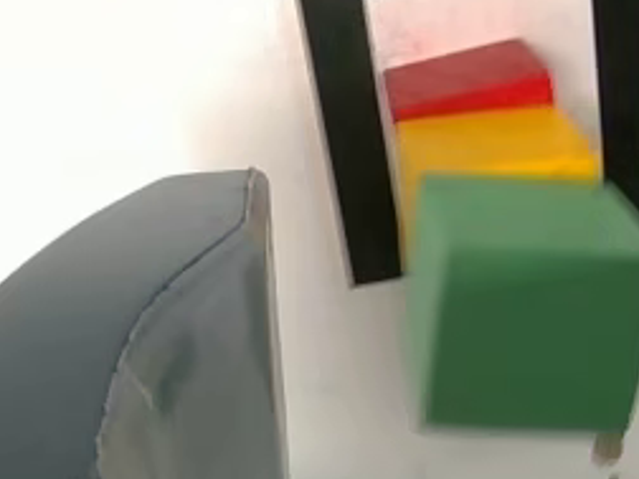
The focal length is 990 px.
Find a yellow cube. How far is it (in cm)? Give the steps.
Pixel: (531, 143)
Edges: (402, 177), (576, 130)
Size in pixels = √((576 − 402)² + (177 − 130)²) = 180 px
Physical size ≈ 4.3 cm
Depth = focal length × physical size ÷ size in pixels = 990 × 4.3 ÷ 180 = 23.6 cm
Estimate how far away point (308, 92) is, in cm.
28.4
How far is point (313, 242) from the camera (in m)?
0.304
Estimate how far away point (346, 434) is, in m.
0.333
